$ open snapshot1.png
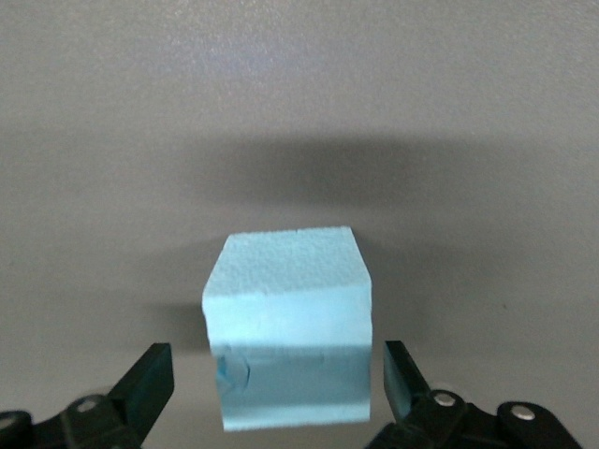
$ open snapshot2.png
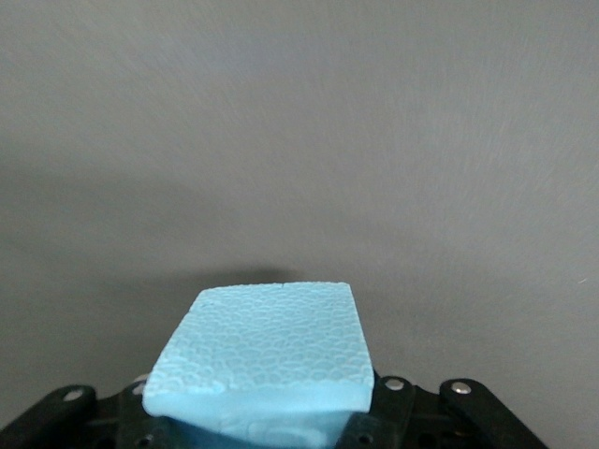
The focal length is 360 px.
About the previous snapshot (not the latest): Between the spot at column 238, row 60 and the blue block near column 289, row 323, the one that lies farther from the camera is the spot at column 238, row 60.
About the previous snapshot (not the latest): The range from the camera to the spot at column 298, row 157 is 6.4 in.
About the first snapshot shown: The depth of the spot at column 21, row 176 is 6.5 in.
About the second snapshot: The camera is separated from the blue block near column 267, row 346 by 4.3 in.
